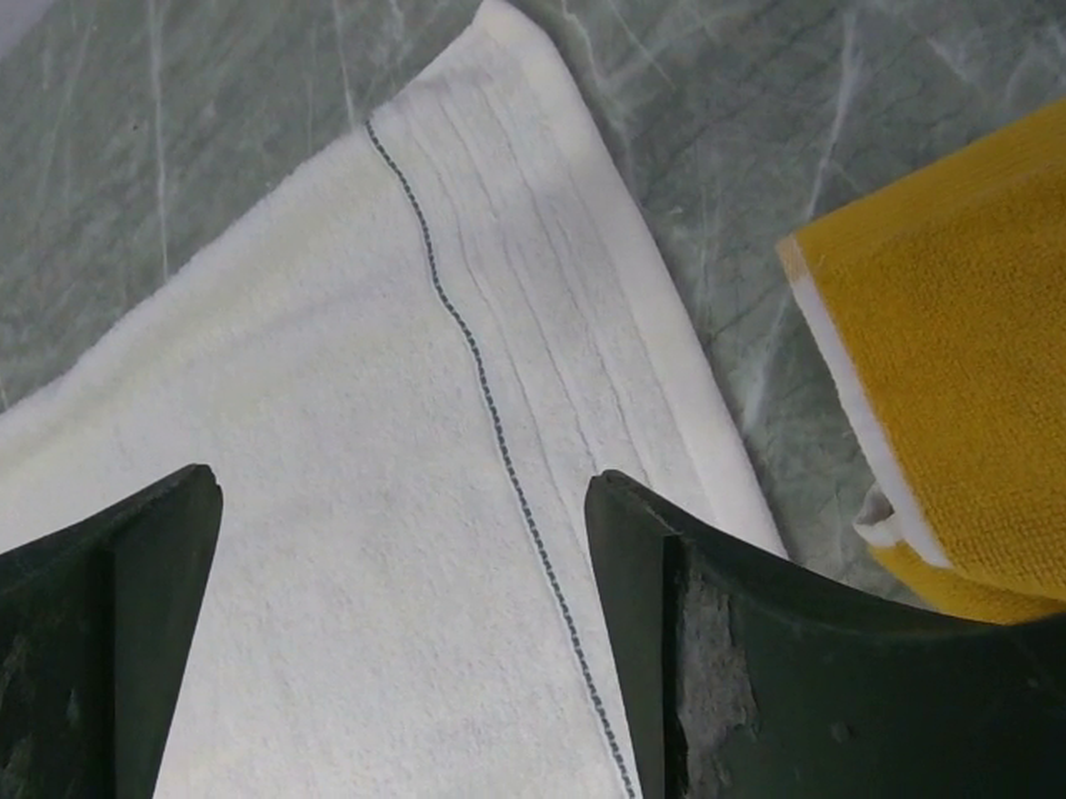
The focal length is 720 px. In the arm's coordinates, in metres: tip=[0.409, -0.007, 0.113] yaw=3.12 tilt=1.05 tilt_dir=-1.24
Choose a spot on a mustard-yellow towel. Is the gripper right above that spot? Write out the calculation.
Mustard-yellow towel: pixel (958, 275)
Where the gripper would land: (578, 476)
Offset right in the image ≈ 0.105 m
Offset up in the image ≈ 0.051 m
Image right, in the arm's axes = (cos(yaw), sin(yaw)) = (cos(3.12), sin(3.12)) = (-1.000, 0.022)
Image up, in the arm's axes = (-sin(yaw), cos(yaw)) = (-0.022, -1.000)
Move = offset right · image right + offset up · image up = 0.105 · (-1.000, 0.022) + 0.051 · (-0.022, -1.000) = (-0.106, -0.049) m
Goal = tip + move = (0.409, -0.007) + (-0.106, -0.049) = (0.303, -0.056) m
Length of the move = √((-0.106)² + (-0.049)²) = 0.117 m
Lined up (within 0.02 m)? 0.117 ≥ 0.02, so no
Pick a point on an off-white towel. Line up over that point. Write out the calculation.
Off-white towel: pixel (413, 353)
Where the gripper would land: (578, 476)
Offset right in the image ≈ -0.063 m
Offset up in the image ≈ 0.046 m
Image right, in the arm's axes = (cos(yaw), sin(yaw)) = (cos(3.12), sin(3.12)) = (-1.000, 0.022)
Image up, in the arm's axes = (-sin(yaw), cos(yaw)) = (-0.022, -1.000)
Move = offset right · image right + offset up · image up = -0.063 · (-1.000, 0.022) + 0.046 · (-0.022, -1.000) = (0.062, -0.047) m
Goal = tip + move = (0.409, -0.007) + (0.062, -0.047) = (0.471, -0.054) m
Length of the move = √(0.062² + (-0.047)²) = 0.078 m
Lined up before moving (within 0.02 m)? 0.078 ≥ 0.02, so no
